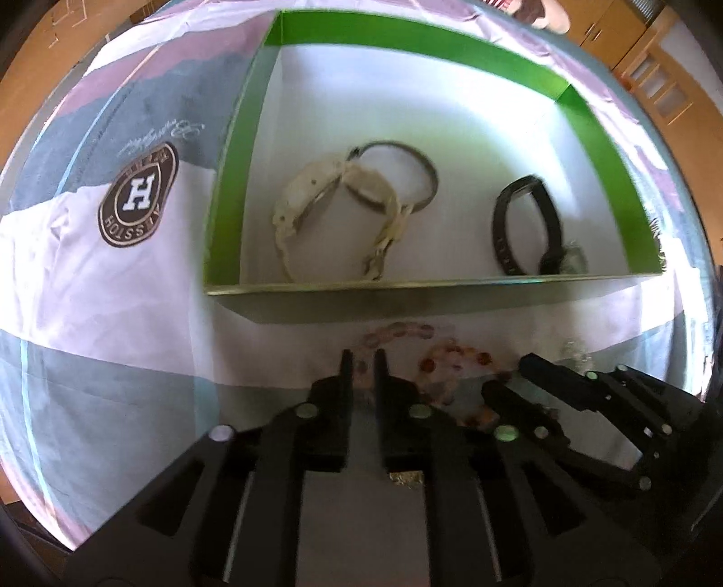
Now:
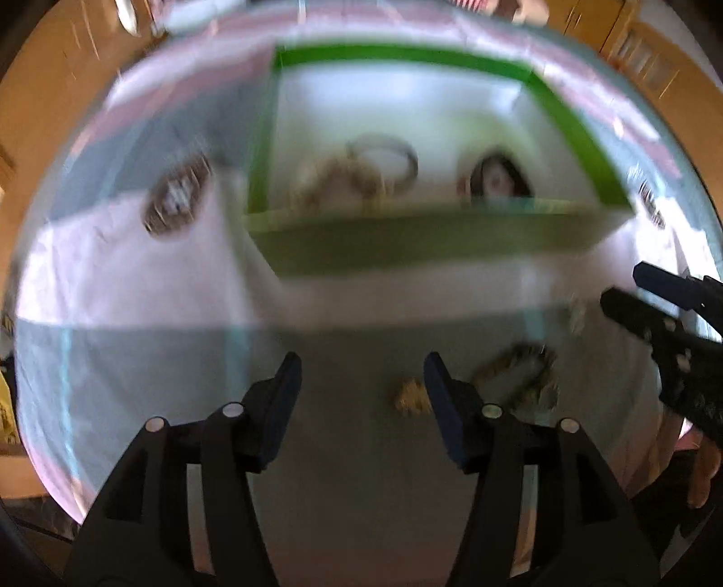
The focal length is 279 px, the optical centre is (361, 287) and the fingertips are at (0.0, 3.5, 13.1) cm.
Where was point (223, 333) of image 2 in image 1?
[188, 378]
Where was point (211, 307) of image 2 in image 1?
[173, 346]
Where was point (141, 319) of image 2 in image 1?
[96, 347]
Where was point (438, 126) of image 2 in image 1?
[460, 133]
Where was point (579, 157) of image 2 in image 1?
[605, 188]
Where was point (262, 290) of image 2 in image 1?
[233, 331]
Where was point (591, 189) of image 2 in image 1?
[613, 224]
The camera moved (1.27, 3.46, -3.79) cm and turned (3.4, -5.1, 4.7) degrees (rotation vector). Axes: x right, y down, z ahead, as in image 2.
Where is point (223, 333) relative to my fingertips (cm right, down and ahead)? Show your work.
Same point in image 1: (188, 378)
Lens distortion: too large to triangulate
Estimated depth ≈ 16.4 cm
Right of the camera ≈ -9.0 cm
Down from the camera ≈ 3.0 cm
Offset = (right, down, depth) − fingertips = (-9.0, 3.0, 16.4) − (0.0, 3.5, 13.1) = (-9.0, -0.5, 3.3) cm
Between the fingers? no
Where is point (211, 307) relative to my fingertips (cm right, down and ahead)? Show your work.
Same point in image 1: (173, 346)
Lens distortion: too large to triangulate
Estimated depth ≈ 16.9 cm
Right of the camera ≈ -10.1 cm
Down from the camera ≈ 1.3 cm
Offset = (right, down, depth) − fingertips = (-10.1, 1.3, 16.9) − (0.0, 3.5, 13.1) = (-10.1, -2.2, 3.8) cm
Between the fingers? no
